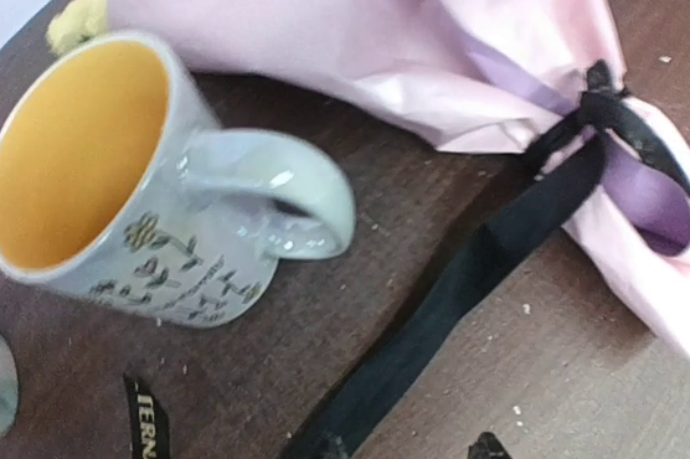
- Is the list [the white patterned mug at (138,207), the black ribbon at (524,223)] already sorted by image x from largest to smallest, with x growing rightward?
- No
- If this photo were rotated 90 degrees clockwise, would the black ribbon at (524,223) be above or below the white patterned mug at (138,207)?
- Below
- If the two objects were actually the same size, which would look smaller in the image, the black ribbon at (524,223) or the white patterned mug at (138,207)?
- The black ribbon
